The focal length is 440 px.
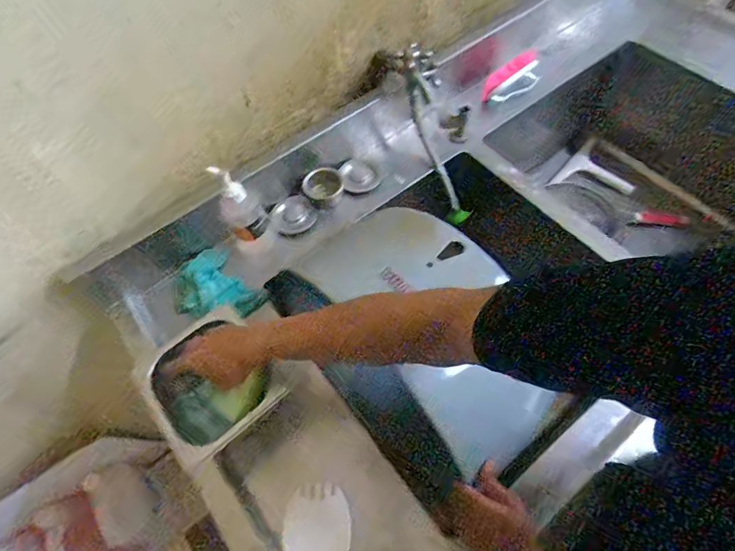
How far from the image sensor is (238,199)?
0.71m

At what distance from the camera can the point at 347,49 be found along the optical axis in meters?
0.79

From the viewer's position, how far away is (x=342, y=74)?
821 mm

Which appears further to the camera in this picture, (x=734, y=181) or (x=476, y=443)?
(x=734, y=181)

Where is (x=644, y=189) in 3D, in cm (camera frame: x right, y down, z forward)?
(69.6, -21.6, 108.9)

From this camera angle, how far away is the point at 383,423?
0.59 m

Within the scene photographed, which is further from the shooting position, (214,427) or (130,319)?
(130,319)

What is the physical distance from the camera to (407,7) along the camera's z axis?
0.90 metres

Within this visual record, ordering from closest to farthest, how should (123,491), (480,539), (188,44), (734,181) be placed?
(480,539)
(188,44)
(734,181)
(123,491)

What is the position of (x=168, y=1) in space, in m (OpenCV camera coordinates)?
(-0.282, -0.390, 0.635)

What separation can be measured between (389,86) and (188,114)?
0.36 metres

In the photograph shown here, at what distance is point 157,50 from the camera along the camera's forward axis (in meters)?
0.67

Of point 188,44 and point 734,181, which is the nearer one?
point 188,44

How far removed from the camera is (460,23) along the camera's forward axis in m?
0.89

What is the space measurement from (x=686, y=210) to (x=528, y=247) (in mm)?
567

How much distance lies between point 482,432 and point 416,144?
0.58 m

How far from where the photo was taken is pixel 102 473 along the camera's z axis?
1199 mm

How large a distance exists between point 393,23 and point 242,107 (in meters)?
0.42

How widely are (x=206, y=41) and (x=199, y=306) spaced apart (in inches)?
16.38

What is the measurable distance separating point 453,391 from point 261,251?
463 millimetres

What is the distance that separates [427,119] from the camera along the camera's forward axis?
857mm

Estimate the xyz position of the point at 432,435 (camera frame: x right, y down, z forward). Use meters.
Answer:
(0.084, 0.207, 0.575)

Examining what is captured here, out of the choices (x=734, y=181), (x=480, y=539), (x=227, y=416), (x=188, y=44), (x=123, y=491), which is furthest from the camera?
(x=123, y=491)
